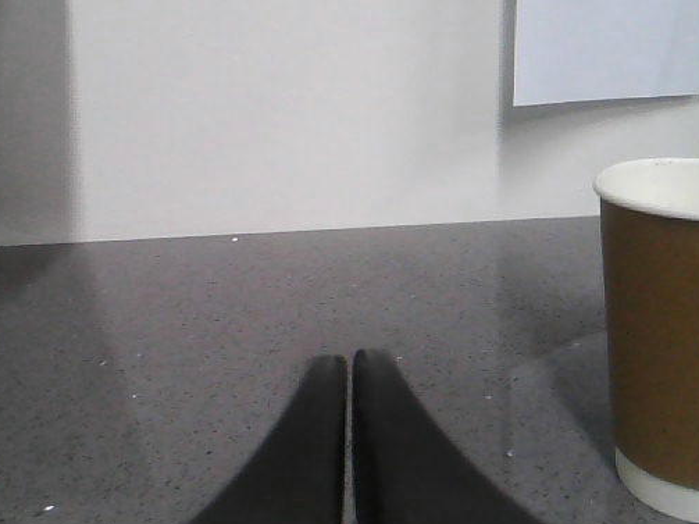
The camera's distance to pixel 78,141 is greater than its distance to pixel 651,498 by 342 mm.
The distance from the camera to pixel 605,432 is 329 mm.
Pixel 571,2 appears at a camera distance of 571 mm.
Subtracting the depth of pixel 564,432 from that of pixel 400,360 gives 75 mm.
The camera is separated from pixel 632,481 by 289 mm.
